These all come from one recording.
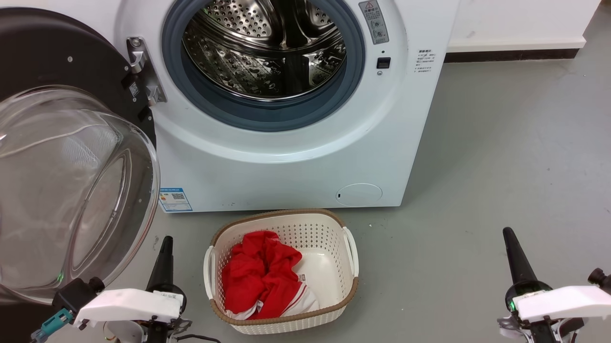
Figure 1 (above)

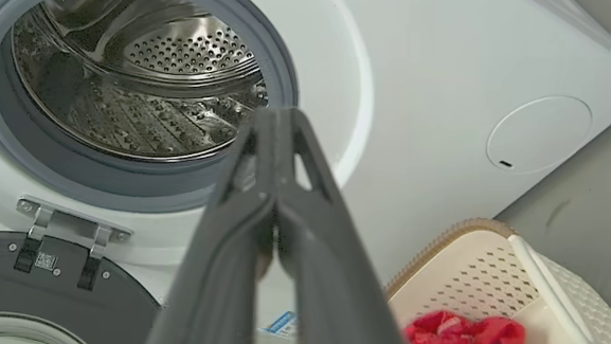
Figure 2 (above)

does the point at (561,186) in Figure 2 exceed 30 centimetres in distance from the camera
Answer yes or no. Yes
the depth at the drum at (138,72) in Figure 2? About 90.0 centimetres
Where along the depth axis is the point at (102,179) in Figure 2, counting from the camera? About 64.0 centimetres
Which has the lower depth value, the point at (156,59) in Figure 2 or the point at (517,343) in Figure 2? The point at (517,343) in Figure 2
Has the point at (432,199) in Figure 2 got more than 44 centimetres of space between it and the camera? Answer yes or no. Yes
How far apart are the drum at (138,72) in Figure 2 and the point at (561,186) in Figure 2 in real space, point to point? About 67.8 centimetres
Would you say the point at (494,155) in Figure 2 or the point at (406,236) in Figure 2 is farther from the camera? The point at (406,236) in Figure 2
